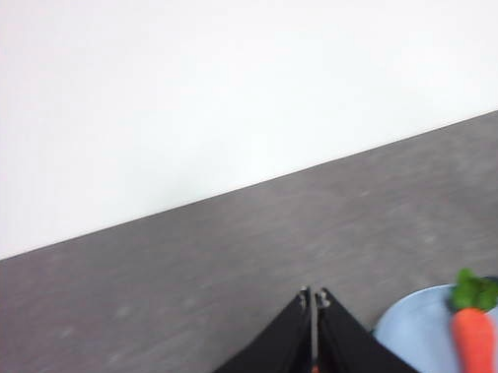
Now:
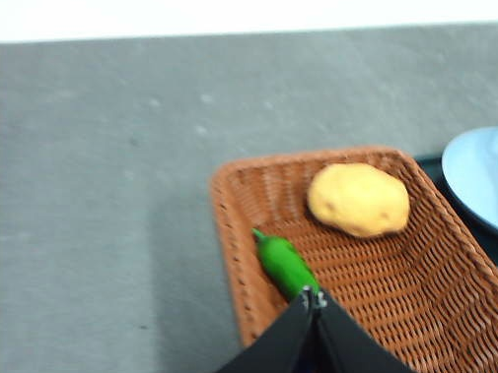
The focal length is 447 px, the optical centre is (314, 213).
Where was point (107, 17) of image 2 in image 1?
[18, 235]
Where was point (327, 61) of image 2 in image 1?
[252, 227]
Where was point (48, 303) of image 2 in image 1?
out of view
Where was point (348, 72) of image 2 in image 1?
[273, 236]
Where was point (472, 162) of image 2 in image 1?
[408, 336]
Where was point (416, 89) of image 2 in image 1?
[344, 241]
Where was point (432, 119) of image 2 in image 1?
[363, 279]
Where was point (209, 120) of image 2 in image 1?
[124, 341]
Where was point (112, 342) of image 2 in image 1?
out of view
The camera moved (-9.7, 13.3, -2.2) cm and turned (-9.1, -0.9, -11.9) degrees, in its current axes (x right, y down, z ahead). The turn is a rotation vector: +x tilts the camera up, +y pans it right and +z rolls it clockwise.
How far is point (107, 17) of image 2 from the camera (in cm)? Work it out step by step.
Same point in image 1: (18, 235)
Lens distortion: small
Corrected for the turn = (18, 235) rotated by (9.1, 0.9, 11.9) degrees = (33, 103)
Shift in y = 103 - 17 = 86 px
Pixels from centre = 103 - 213 = -110 px
Depth = (focal length * move down - pixels from centre * move ahead) / shift = (447 * 13.3 - (-110) * (-2.2)) / 86 = (5945.1 - 242) / 86 = 5703.1 / 86 = 66.3 cm
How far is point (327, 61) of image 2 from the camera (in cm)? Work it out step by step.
Same point in image 1: (252, 227)
Lens distortion: small
Corrected for the turn = (252, 227) rotated by (9.1, 0.9, 11.9) degrees = (264, 144)
Shift in y = 144 - 61 = 83 px
Pixels from centre = 144 - 213 = -69 px
Depth = (focal length * move down - pixels from centre * move ahead) / shift = (447 * 13.3 - (-69) * (-2.2)) / 83 = (5945.1 - 151.8) / 83 = 5793.3 / 83 = 69.8 cm
